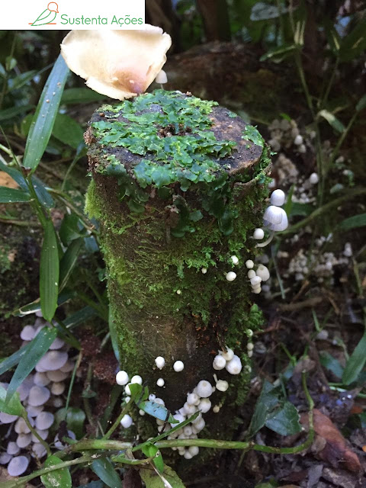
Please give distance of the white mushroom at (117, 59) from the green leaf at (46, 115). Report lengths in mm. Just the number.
71
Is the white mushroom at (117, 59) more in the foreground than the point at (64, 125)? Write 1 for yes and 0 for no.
1
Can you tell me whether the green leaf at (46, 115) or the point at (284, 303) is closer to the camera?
green leaf at (46, 115)
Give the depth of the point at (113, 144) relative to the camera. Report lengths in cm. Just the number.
37.6
